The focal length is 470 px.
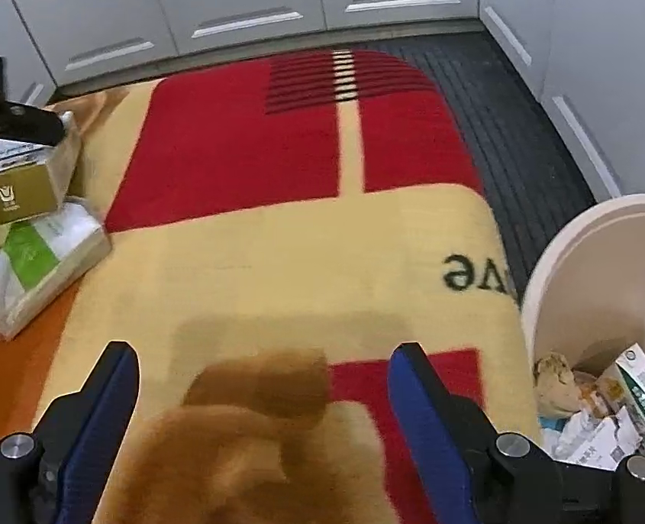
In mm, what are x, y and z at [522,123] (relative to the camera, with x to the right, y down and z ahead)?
(472, -308, 990)

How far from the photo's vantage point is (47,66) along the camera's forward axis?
4.128 ft

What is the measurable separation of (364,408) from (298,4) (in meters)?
1.296

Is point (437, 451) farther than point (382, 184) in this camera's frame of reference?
No

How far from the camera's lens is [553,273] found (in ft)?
0.871

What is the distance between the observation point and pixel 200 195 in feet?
0.767

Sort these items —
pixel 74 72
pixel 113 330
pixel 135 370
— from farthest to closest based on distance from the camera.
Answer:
pixel 74 72, pixel 113 330, pixel 135 370

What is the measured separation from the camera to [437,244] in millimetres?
198

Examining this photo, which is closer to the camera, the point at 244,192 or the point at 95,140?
the point at 244,192

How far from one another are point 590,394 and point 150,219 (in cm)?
40.8

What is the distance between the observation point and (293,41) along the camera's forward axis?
1290 millimetres

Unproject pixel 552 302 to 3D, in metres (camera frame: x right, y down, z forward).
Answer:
(0.160, 0.030, 0.299)

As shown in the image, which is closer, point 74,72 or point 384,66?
point 384,66

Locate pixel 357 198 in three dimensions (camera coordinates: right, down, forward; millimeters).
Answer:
(17, -29, 218)

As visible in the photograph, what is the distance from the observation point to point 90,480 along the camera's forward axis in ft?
0.250

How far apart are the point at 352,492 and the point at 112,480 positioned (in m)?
0.087

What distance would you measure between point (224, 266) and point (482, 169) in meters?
0.842

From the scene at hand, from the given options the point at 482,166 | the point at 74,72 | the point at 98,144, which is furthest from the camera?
the point at 74,72

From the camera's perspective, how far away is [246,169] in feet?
0.791

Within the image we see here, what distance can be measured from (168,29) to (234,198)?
1.258 m

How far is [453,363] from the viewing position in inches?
6.54

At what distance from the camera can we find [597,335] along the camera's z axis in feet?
1.240

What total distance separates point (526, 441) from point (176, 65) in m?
1.481
